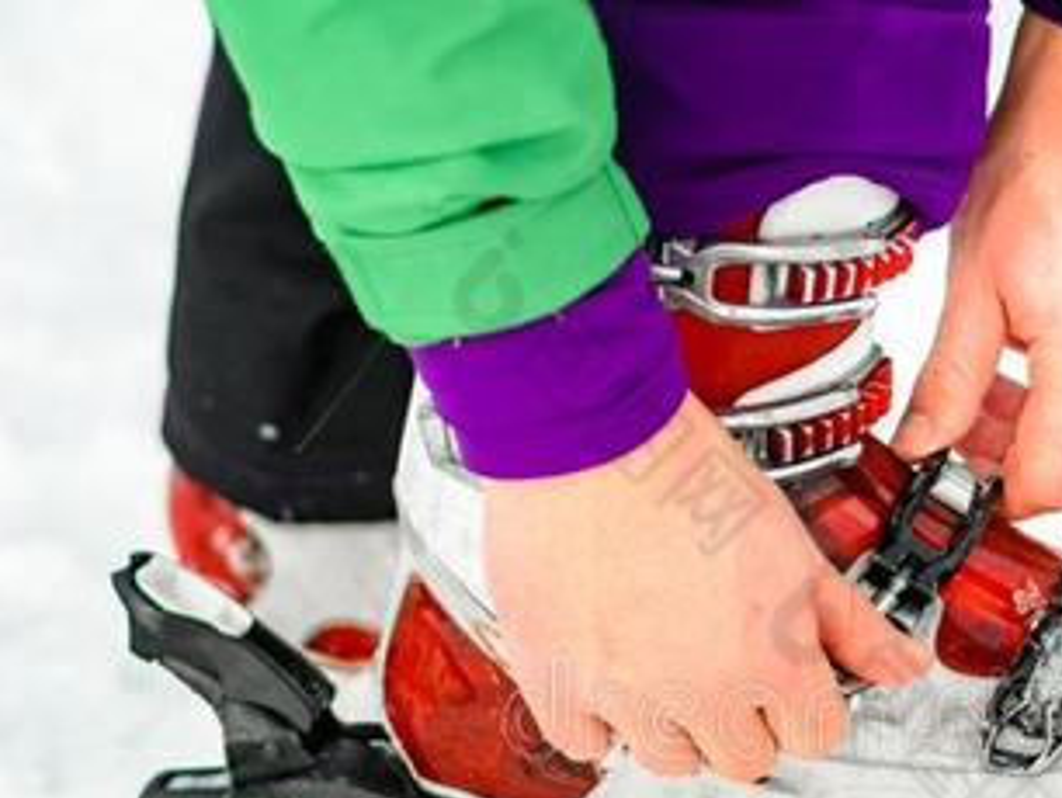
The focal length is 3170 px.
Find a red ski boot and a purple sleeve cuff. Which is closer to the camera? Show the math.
Red ski boot: pixel (997, 608), depth ≈ 106.3 cm
Purple sleeve cuff: pixel (560, 383), depth ≈ 85.4 cm
Comparison: 85.4 < 106.3
Closer to the camera: purple sleeve cuff
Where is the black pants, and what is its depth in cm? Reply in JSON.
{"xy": [272, 341], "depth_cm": 121.6}
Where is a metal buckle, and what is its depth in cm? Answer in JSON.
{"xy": [775, 275], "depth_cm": 98.7}
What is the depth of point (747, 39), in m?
0.935
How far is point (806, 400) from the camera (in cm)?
102.5
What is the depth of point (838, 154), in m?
0.968
